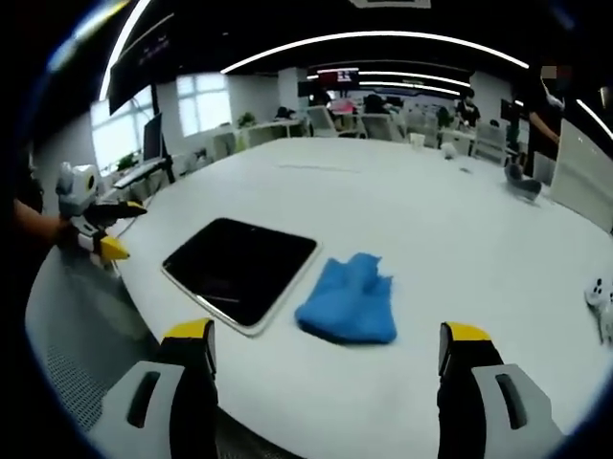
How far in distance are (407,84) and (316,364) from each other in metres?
6.122

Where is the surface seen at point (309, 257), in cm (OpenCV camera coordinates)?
(-1.1, 3.2, 26.3)

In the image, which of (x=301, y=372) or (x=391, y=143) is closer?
(x=301, y=372)

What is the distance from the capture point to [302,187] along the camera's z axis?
0.478 metres

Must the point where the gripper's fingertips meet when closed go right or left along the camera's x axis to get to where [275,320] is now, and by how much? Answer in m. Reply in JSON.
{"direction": "left", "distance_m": 0.056}

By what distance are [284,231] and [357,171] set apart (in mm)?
338

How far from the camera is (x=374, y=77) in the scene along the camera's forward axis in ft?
14.049

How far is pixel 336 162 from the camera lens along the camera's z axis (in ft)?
2.150

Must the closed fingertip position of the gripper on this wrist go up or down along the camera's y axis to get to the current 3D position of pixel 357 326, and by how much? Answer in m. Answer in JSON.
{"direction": "down", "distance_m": 0.028}

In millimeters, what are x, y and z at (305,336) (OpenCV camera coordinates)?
(-13, 99, 177)

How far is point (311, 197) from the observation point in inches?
16.80

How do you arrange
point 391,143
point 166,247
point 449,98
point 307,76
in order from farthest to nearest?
point 307,76 > point 449,98 > point 391,143 > point 166,247

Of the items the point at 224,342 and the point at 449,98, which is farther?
the point at 449,98

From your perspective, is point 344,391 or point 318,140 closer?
point 344,391

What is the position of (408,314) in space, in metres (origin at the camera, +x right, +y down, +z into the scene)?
(0.094, 0.085, 0.185)

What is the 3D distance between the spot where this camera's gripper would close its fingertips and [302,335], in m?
0.072

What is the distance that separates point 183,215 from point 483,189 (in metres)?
0.833

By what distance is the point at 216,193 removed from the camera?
0.506m

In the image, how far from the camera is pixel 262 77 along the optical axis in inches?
186.88

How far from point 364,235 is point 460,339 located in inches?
9.38

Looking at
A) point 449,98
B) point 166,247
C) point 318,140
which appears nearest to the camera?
point 166,247

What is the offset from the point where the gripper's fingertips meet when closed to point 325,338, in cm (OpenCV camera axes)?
(-0.5, 4.4, 4.6)

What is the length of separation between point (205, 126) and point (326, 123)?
3822mm

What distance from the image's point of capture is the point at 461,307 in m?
0.177

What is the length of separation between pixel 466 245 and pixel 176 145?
17.281 feet

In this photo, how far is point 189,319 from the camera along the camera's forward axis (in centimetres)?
18.8

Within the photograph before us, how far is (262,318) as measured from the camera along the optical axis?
0.189 meters
